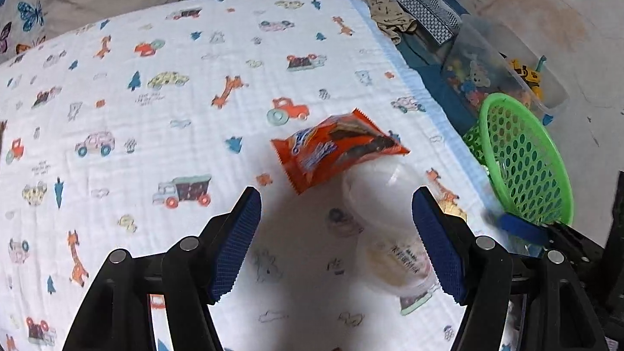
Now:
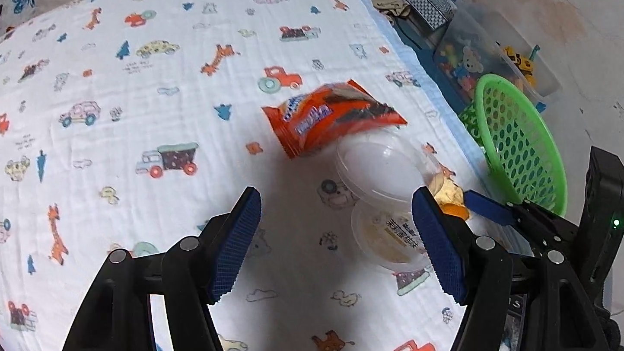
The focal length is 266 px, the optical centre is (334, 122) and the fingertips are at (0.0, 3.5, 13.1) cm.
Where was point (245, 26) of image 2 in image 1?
[252, 56]
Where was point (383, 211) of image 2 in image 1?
[388, 237]
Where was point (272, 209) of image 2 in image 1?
[281, 238]
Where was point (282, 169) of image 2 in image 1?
[291, 199]
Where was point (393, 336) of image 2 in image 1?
out of view
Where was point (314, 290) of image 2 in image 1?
[322, 311]
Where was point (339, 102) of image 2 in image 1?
[343, 137]
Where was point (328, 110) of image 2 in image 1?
[333, 146]
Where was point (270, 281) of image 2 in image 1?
[280, 303]
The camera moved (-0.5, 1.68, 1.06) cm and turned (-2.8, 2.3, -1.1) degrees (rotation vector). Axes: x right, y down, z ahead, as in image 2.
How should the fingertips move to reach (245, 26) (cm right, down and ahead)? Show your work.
In image 1: (252, 56)
Lens distortion: too large to triangulate
Estimated depth ≈ 29.6 cm
Right of the camera ≈ -10.8 cm
Down from the camera ≈ -11.7 cm
From the fingertips = (right, down, depth) - fingertips = (-10.8, -11.7, 29.6) - (0.0, 3.5, 13.1) = (-10.8, -15.2, 16.5) cm
Between the fingers? no
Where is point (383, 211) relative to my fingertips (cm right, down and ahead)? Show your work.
In image 1: (388, 237)
Lens distortion: too large to triangulate
Estimated depth ≈ 18.7 cm
Right of the camera ≈ 3.7 cm
Down from the camera ≈ 6.5 cm
From the fingertips = (right, down, depth) - fingertips = (3.7, 6.5, 18.7) - (0.0, 3.5, 13.1) = (3.7, 3.0, 5.6) cm
Between the fingers? no
